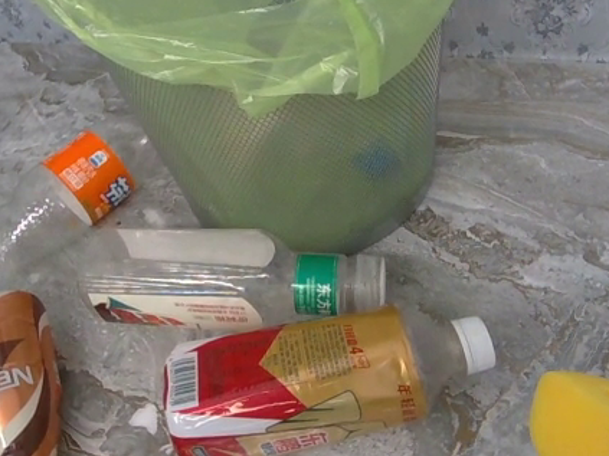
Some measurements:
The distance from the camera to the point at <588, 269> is 38.7 centimetres.
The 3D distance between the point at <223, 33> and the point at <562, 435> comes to 19.9 centimetres.
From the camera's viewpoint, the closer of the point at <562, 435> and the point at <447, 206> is the point at <562, 435>.
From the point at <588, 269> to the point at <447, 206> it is 10.4 centimetres.
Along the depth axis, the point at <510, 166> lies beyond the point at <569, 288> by 7.4 centimetres.
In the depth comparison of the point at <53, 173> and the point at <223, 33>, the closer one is the point at <223, 33>.
